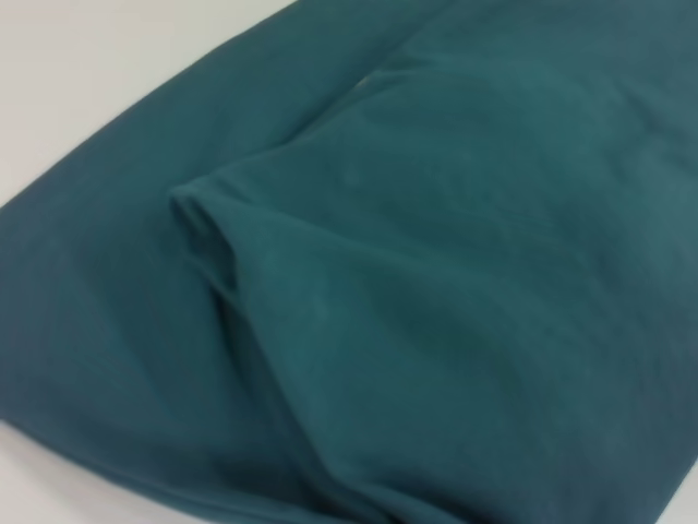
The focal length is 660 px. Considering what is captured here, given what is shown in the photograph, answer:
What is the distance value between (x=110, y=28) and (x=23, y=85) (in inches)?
1.90

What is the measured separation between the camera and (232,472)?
0.699ft

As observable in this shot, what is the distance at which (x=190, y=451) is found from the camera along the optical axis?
0.213 metres

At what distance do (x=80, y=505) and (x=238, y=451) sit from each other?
0.164ft

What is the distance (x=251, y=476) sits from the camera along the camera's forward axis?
0.700 ft

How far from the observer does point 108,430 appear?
0.213 m

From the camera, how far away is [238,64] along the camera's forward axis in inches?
11.30

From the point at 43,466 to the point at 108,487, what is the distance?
21mm

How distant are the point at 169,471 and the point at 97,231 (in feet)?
0.296

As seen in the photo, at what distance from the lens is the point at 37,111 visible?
274mm

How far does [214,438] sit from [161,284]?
58 millimetres

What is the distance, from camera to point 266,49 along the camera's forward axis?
29.3cm

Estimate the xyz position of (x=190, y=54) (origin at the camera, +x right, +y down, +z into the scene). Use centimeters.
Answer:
(-6.8, -9.5, 30.0)

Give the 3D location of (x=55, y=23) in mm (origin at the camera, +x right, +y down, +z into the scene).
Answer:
(-127, -108, 299)

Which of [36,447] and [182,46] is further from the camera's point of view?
[182,46]

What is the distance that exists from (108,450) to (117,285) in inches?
2.24

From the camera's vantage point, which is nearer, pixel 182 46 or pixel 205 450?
pixel 205 450

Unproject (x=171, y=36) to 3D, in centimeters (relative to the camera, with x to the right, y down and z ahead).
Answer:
(-7.7, -10.4, 30.4)

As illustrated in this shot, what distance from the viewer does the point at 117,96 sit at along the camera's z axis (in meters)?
0.284

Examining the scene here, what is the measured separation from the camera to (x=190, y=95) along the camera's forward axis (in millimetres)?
277
